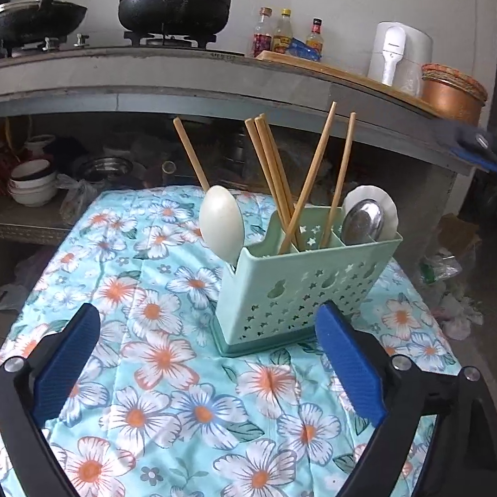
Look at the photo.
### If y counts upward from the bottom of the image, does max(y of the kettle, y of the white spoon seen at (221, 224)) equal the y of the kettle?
yes

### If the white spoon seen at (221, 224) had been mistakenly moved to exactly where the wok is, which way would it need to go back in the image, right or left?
right

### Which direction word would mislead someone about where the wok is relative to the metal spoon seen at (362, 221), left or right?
right

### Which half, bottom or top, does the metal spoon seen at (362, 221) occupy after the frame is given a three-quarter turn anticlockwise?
bottom

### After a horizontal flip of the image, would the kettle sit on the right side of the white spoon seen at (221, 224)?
no

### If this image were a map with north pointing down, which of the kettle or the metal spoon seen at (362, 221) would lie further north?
the metal spoon

